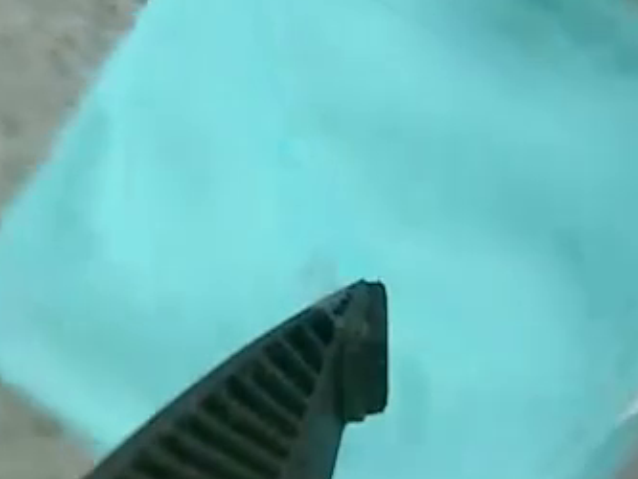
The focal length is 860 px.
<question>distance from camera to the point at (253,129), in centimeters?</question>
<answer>21.8 cm</answer>
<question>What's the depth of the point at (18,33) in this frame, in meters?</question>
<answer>0.224 m</answer>
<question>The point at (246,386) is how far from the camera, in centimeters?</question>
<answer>10.9 cm</answer>
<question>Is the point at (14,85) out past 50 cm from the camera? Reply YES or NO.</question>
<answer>NO</answer>
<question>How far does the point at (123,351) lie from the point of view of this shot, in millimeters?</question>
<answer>237 mm</answer>
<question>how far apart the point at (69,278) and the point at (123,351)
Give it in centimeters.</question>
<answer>2.3 cm</answer>
